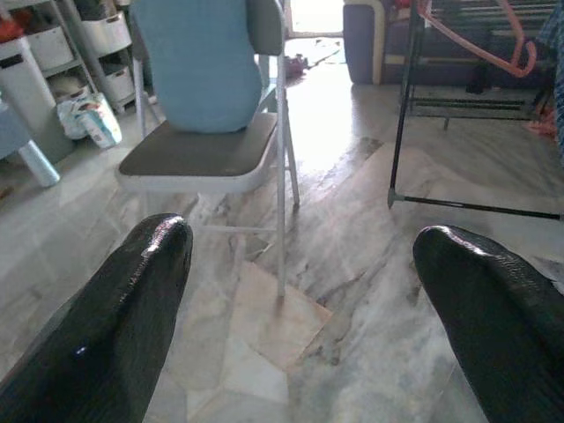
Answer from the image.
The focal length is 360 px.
Q1. How much distance separates the camera from the point at <141, 101>?
(1) 0.97 m
(2) 0.47 m
A1. (1) 0.97 m

Q2. How much distance separates the camera from the point at <166, 346>?
(1) 0.04 m
(2) 0.09 m
A2. (2) 0.09 m

Q3. How much distance separates the camera from the point at <189, 404>?
(1) 0.80 m
(2) 0.48 m
(3) 0.29 m
A3. (1) 0.80 m

Q4. How much distance separates the camera from the point at <313, 256>?
(1) 0.74 m
(2) 0.50 m
(3) 0.34 m
(4) 1.10 m
A4. (4) 1.10 m

Q5. How much distance separates the camera from the point at <159, 345>?
(1) 0.04 m
(2) 0.08 m
(3) 0.16 m
A5. (2) 0.08 m

